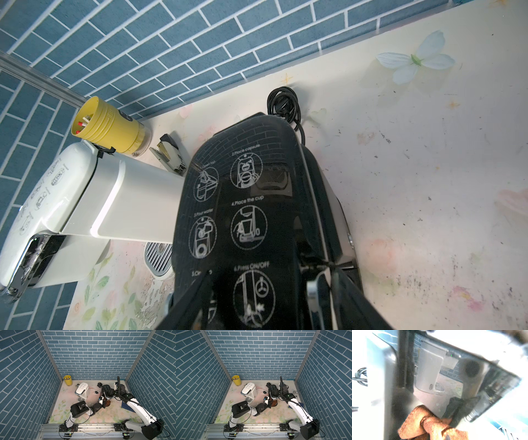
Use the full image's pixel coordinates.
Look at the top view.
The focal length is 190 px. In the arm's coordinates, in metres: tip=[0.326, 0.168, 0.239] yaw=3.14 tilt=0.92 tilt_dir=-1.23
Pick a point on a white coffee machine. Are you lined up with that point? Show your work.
White coffee machine: pixel (85, 205)
Spot straight below the gripper: (267, 277)
Error right in the image: about -0.262 m
Error up in the image: about 0.061 m
Image right, in the arm's axes = (cos(yaw), sin(yaw)) = (cos(3.14), sin(3.14)) = (-1.000, 0.002)
Image up, in the arm's axes = (-sin(yaw), cos(yaw)) = (-0.002, -1.000)
Move = error right * image right + error up * image up = -0.262 * (-1.000, 0.002) + 0.061 * (-0.002, -1.000) = (0.262, -0.062) m
Goal = tip + move = (0.326, 0.168) + (0.262, -0.062) = (0.588, 0.106) m
Length of the move = sqrt(0.262^2 + (-0.062)^2) = 0.269 m
Lined up (within 0.02 m)? 0.269 >= 0.02, so no
